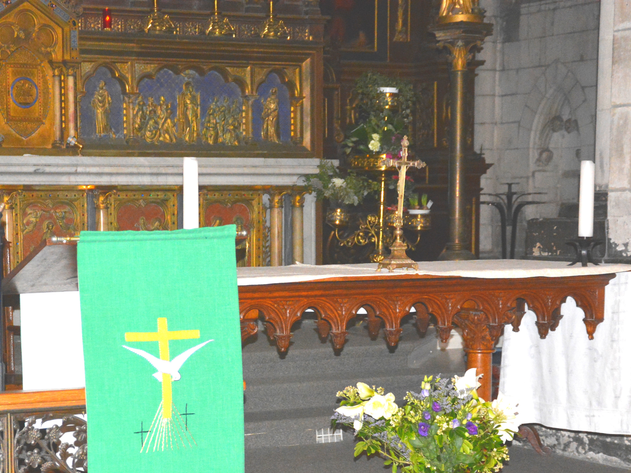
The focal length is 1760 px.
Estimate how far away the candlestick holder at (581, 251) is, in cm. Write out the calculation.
Opposite edges: (566, 243), (601, 243)
Physical span ≈ 14.6 cm
Apparent span = 601 - 566 = 35 px
Depth = focal length * physical span / apparent span = 1760 * 14.6 / 35 = 734.2 cm
